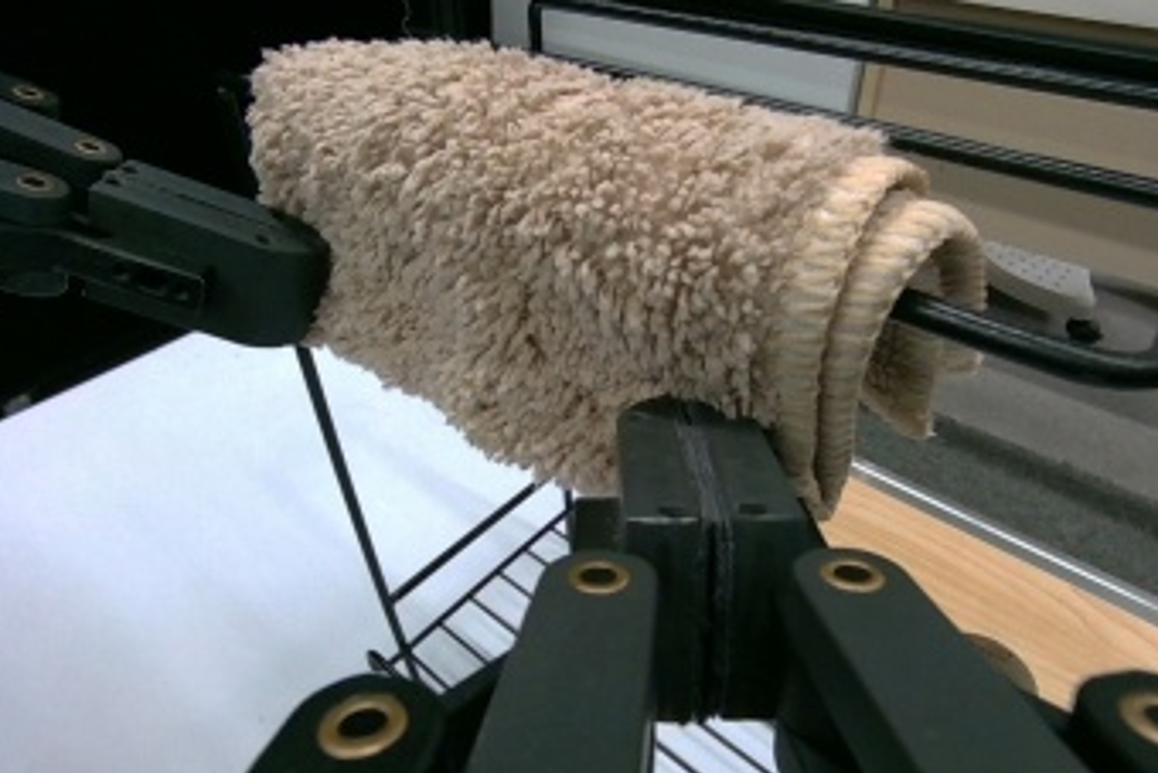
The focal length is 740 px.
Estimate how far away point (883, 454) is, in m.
1.32
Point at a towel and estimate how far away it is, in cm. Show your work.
Pixel: (577, 257)
Endpoints: (555, 483), (645, 80)
Size in pixels = √((645 − 555)² + (483 − 80)²) = 413 px
True size ≈ 7.3 cm
Depth = focal length × true size ÷ size in pixels = 740 × 7.3 ÷ 413 = 13.1 cm
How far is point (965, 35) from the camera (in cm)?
80.6
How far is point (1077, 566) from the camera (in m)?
1.12
